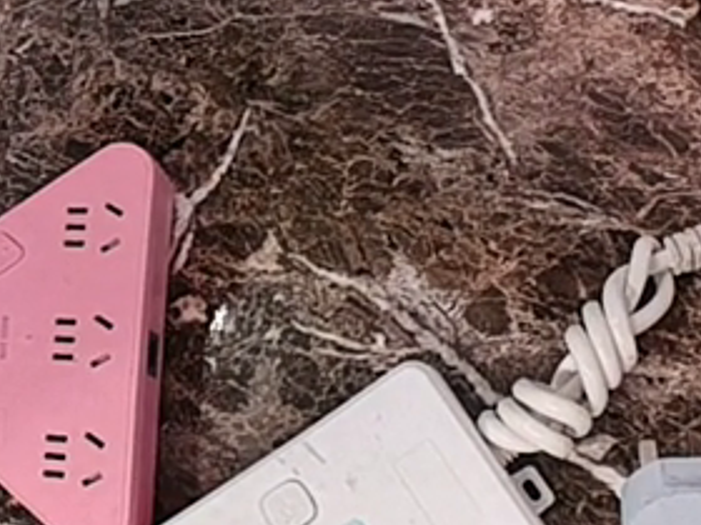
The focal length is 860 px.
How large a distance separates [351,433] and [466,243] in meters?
0.08

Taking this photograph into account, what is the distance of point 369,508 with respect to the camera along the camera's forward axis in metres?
0.26

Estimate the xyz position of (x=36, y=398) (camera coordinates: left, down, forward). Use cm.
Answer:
(11.0, 4.9, 28.6)

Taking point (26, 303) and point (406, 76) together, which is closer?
point (26, 303)

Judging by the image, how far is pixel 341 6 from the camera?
34.0 cm

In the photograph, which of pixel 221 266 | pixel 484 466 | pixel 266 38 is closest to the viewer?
pixel 484 466

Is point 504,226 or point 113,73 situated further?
point 113,73

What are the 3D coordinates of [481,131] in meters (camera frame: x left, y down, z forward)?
(-0.049, -0.048, 0.313)

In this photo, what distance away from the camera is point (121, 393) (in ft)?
0.94

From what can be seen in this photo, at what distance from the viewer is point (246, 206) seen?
0.33 metres

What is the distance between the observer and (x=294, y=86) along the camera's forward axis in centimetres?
33.5

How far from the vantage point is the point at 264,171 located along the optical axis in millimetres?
329

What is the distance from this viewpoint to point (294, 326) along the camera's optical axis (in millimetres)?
310

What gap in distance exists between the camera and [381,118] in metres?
0.32

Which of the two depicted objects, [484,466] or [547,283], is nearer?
[484,466]

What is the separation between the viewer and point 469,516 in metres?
0.25

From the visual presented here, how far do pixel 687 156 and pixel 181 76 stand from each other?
20.5cm

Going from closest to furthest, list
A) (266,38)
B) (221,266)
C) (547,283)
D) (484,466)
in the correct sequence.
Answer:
1. (484,466)
2. (547,283)
3. (221,266)
4. (266,38)

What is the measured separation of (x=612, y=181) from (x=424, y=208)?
0.07 m

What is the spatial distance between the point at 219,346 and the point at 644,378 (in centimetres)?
15.3

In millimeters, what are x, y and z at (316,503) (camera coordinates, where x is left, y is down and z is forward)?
(10, 75, 261)

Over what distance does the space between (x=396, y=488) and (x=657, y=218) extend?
13.0 centimetres
